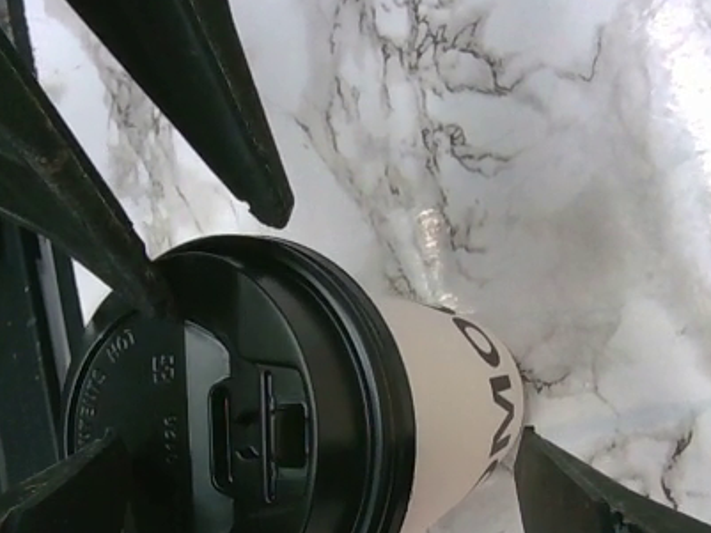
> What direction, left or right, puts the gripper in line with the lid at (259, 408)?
left
